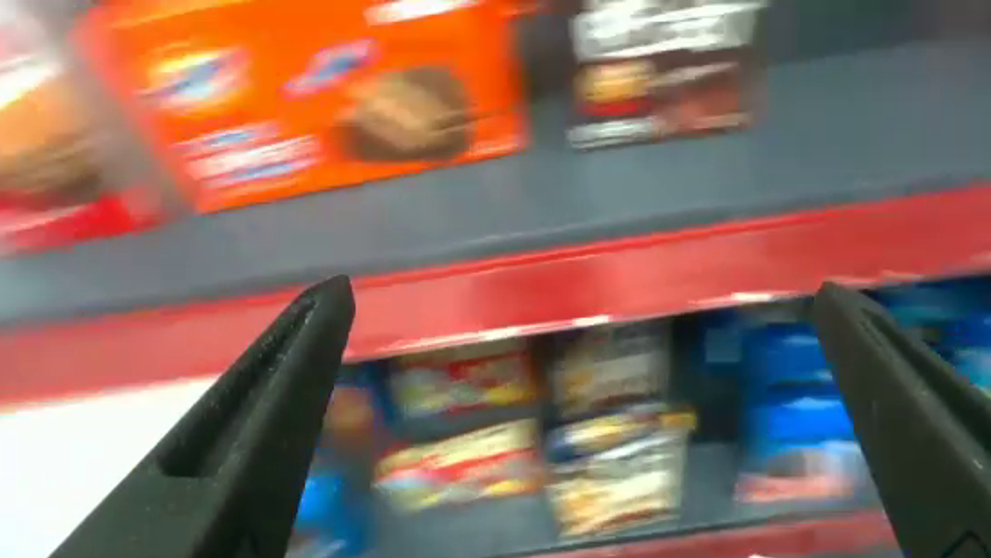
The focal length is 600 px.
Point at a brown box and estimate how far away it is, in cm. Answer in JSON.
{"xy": [661, 73], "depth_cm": 28.9}
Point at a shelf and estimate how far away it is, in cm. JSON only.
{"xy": [139, 353], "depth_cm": 30.9}
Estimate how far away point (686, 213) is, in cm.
28.2
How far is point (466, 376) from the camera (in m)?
0.668
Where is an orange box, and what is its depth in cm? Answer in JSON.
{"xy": [302, 82], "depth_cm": 28.0}
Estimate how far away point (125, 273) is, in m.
0.310
